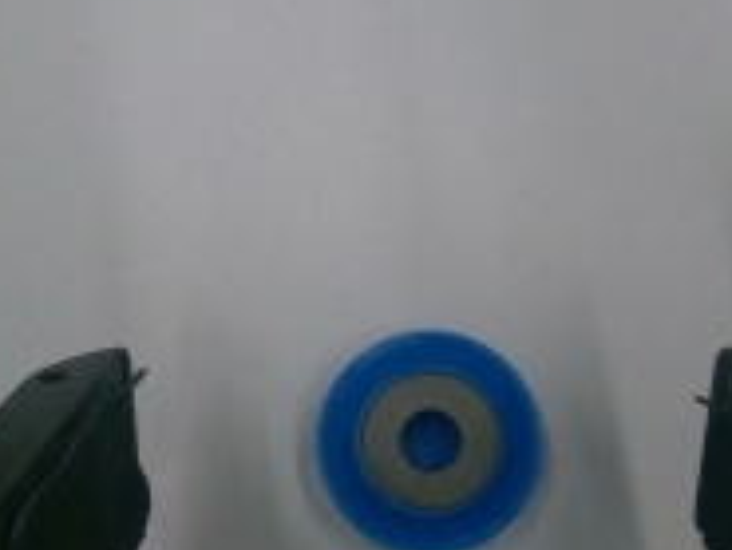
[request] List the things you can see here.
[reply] Blue round object with grey ring, two dark gripper fingers, pale surface
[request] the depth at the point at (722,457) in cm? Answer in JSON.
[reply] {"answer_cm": 8.9}
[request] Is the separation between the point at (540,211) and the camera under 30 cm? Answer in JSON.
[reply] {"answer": true}
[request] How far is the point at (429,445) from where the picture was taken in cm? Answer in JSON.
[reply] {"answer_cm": 11.1}
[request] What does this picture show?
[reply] A round blue object with a grey ring in its middle sits on a plain pale surface between two dark gripper fingers.
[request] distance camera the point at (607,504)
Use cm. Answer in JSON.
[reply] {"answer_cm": 11.5}
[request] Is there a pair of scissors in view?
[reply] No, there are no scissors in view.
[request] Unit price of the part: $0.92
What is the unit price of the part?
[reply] The unit price of the part is $0.92.
